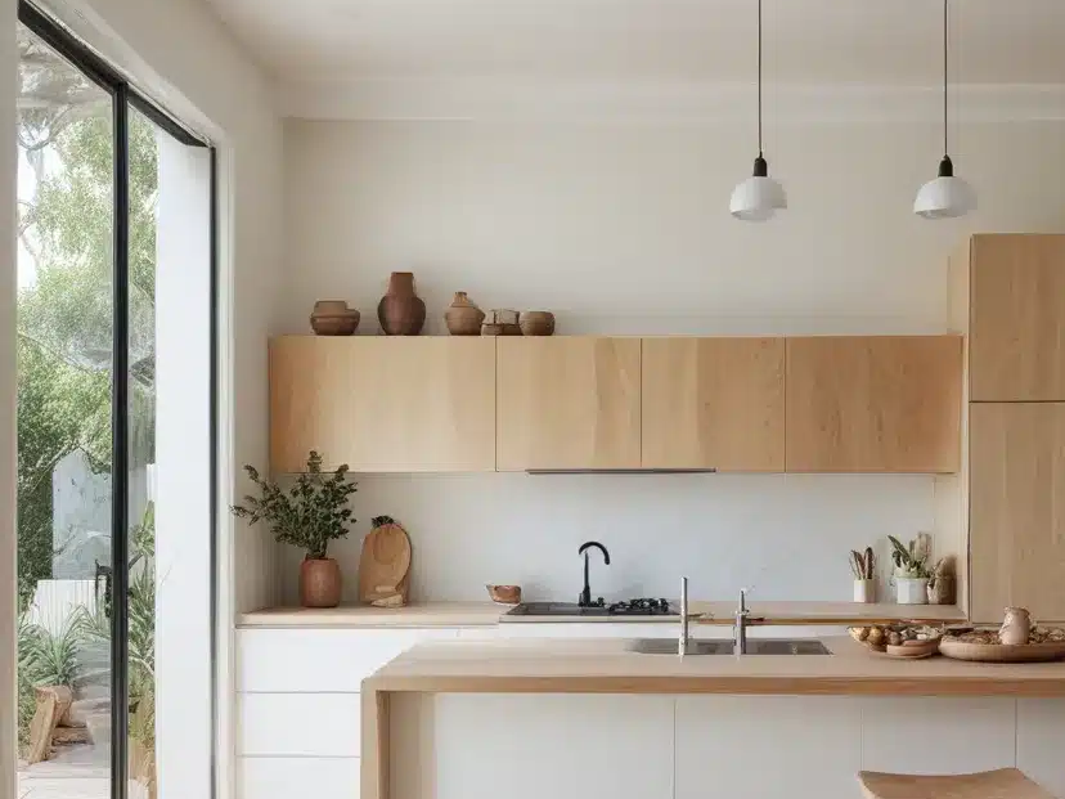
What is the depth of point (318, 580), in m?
5.18
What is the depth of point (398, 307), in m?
5.34
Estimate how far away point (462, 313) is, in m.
5.29
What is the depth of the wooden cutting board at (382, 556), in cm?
544.1
